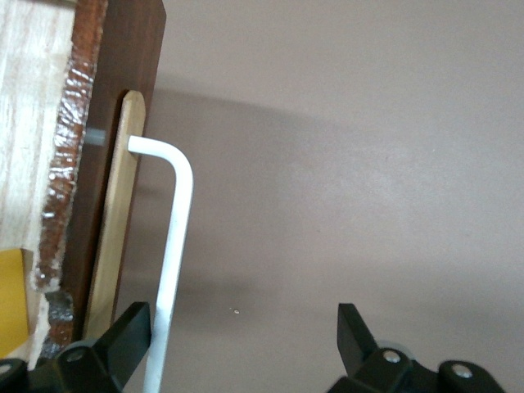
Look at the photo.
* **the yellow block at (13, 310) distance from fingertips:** 13 centimetres.
